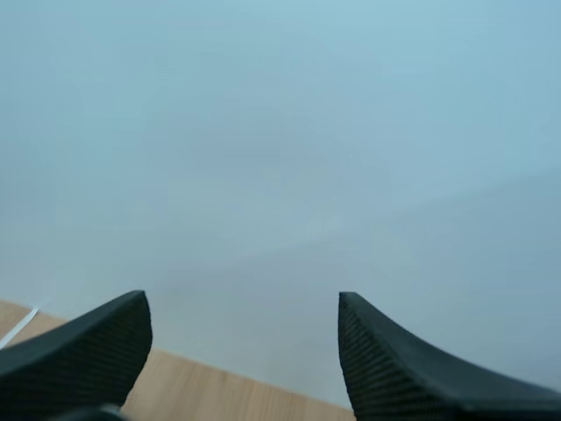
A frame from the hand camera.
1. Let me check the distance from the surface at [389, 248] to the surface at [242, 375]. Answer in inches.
approx. 13.2 in
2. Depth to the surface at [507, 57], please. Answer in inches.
approx. 8.9 in
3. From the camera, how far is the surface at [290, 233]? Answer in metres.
approx. 0.352 m
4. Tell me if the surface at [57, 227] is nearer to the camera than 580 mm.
yes
